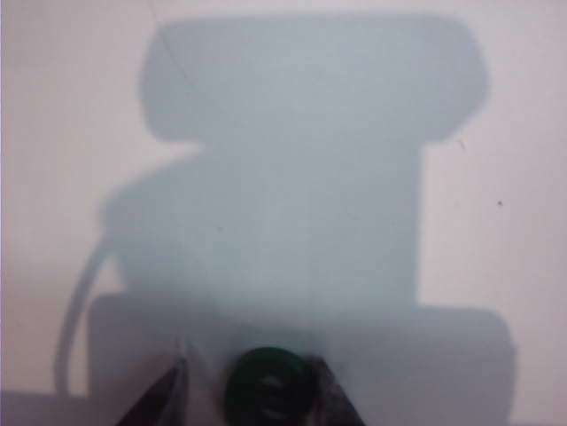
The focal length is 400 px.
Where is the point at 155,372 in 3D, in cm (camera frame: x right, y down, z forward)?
(-3.4, 4.1, 10.4)

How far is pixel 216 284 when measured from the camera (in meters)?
0.100

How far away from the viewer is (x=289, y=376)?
95 millimetres

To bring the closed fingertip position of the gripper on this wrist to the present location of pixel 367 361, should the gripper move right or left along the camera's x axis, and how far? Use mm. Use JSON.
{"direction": "right", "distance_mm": 28}

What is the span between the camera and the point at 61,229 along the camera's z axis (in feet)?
0.334

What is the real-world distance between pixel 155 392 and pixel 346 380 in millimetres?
45

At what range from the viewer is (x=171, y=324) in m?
0.102

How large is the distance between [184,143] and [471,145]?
0.067 m

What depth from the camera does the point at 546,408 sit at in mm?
96

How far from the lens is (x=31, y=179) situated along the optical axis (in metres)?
0.101

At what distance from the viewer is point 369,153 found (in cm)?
9.4

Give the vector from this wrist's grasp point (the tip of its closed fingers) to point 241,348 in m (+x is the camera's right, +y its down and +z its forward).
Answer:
(-0.003, -0.003, 0.005)

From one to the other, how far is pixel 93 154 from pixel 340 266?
2.61 inches

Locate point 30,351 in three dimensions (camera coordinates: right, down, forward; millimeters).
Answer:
(-68, 37, 106)

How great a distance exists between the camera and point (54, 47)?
97 millimetres

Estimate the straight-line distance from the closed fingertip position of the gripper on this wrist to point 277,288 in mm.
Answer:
20

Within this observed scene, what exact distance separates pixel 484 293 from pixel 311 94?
61 millimetres

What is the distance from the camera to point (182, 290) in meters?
0.101

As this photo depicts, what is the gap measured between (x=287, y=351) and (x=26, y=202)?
7.5cm

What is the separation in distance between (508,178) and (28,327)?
0.124 m

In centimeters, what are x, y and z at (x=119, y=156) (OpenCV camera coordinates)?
(-4.1, -1.3, 9.9)
